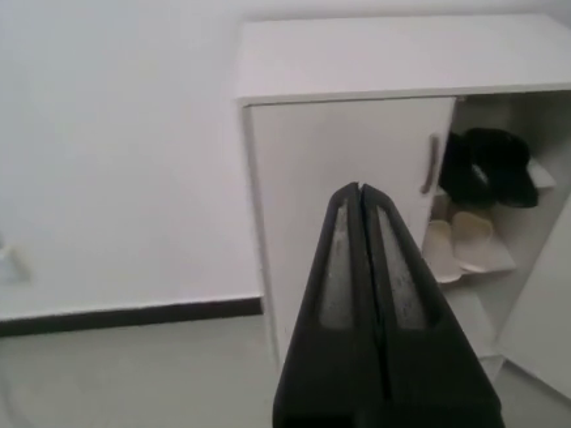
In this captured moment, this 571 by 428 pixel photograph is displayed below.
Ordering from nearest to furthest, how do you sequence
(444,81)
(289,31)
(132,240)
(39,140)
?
1. (444,81)
2. (289,31)
3. (39,140)
4. (132,240)

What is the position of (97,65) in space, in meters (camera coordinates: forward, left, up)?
(0.828, 0.348, 0.276)

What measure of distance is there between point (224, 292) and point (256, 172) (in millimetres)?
734

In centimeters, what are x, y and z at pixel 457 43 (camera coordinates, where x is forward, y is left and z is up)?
(66.2, -27.7, 27.4)

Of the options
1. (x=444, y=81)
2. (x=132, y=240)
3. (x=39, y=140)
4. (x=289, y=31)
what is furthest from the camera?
(x=132, y=240)

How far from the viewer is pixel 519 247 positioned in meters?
0.92

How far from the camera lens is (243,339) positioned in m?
1.27

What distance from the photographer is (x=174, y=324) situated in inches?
52.04

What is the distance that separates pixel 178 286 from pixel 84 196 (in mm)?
364

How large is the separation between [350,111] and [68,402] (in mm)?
1115

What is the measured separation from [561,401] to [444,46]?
1030mm

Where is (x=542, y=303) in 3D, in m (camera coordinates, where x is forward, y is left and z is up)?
(0.863, -0.551, -0.192)

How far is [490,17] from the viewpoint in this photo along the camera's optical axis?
758 millimetres

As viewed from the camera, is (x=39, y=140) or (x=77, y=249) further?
(x=77, y=249)

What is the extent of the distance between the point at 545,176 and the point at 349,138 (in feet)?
1.54

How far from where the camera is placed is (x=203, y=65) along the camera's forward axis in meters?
0.83

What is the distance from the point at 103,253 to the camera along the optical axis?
1137mm

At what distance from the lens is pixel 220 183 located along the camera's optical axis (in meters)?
1.01

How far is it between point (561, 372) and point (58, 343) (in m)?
1.35

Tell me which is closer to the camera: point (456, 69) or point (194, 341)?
point (456, 69)

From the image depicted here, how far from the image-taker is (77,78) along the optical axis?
0.84 metres

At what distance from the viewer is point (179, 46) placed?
810mm

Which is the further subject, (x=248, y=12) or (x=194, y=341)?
(x=194, y=341)
